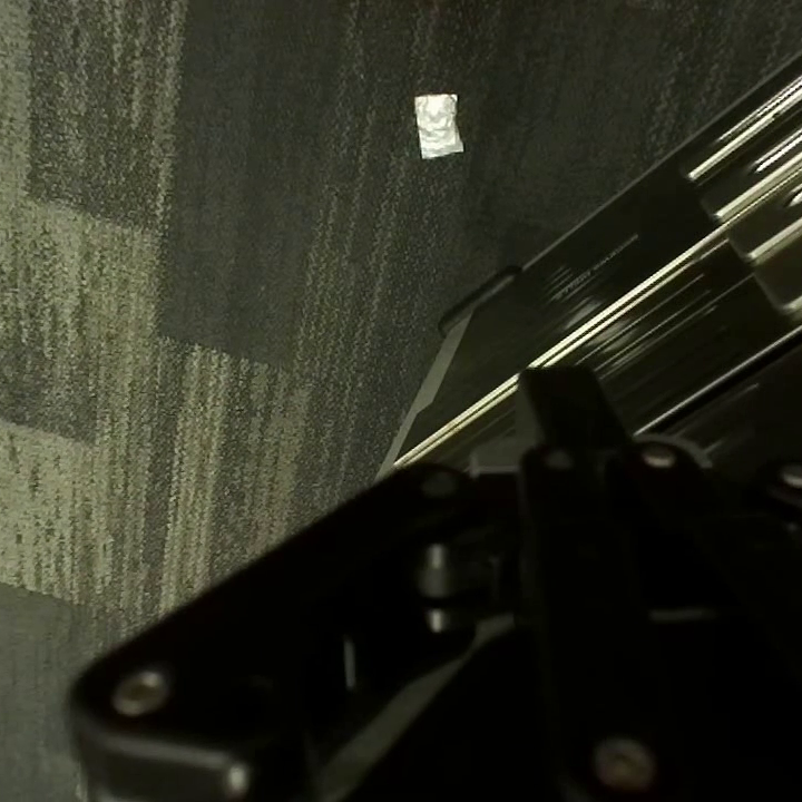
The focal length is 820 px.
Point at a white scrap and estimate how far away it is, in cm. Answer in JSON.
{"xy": [441, 143], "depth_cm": 89.8}
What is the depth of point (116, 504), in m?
1.160
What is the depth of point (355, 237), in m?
0.954
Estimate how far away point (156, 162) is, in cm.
96.7
